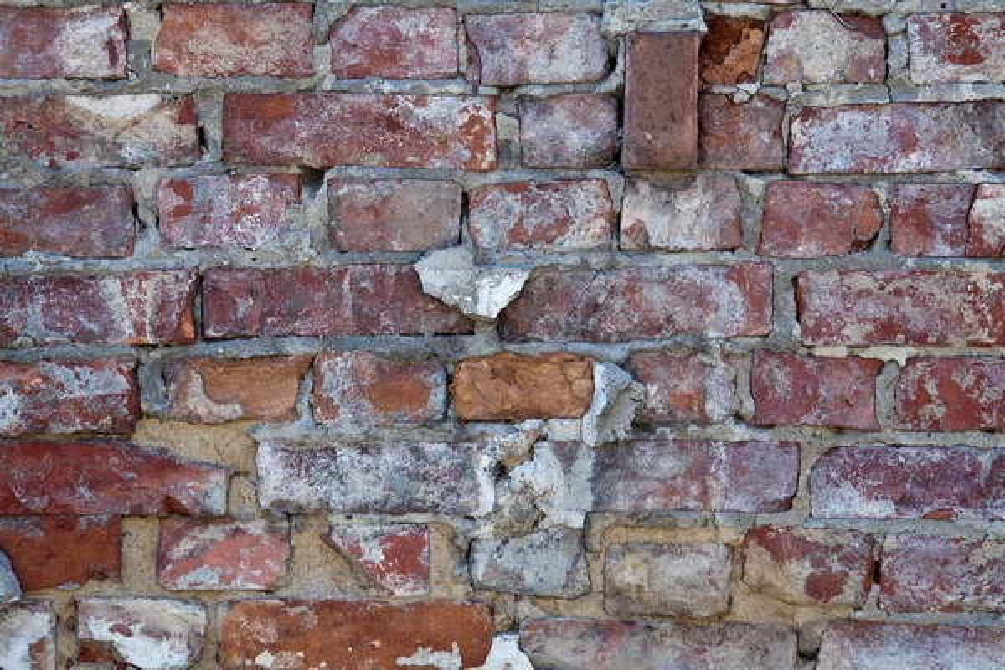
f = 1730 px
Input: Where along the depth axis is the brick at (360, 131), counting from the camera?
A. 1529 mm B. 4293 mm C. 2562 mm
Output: A
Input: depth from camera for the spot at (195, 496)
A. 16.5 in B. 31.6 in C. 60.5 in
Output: C
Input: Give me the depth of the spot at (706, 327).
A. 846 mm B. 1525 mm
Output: B
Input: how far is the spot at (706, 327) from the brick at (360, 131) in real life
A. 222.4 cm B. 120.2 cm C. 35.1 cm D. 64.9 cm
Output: C
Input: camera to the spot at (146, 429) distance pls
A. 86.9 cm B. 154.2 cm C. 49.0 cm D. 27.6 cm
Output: B
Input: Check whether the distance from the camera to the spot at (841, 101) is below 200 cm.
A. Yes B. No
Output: A
